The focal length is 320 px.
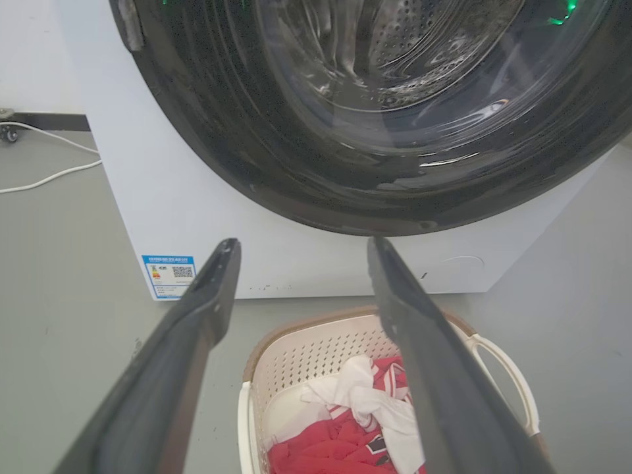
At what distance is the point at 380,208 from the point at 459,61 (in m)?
0.186

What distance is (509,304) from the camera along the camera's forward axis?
0.671 meters

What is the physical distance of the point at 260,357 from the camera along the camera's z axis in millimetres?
381

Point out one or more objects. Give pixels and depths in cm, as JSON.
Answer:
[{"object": "basket", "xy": [313, 349], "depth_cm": 45.9}]

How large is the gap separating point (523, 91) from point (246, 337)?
0.518m

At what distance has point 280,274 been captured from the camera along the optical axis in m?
0.535

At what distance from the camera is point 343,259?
52.5cm

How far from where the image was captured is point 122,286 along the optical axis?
23.52 inches

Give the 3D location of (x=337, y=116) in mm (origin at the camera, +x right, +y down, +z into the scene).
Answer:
(23, -132, 349)

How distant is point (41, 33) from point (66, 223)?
52.2 centimetres

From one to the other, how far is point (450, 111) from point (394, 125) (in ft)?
0.225

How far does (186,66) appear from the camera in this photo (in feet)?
0.819

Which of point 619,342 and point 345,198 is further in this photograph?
point 619,342

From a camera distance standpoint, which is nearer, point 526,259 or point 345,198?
point 345,198

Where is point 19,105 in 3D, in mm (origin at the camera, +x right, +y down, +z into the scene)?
(-868, -386, 886)

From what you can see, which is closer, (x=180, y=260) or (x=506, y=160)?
(x=506, y=160)

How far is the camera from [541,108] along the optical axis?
0.333 meters

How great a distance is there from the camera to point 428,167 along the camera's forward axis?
376mm
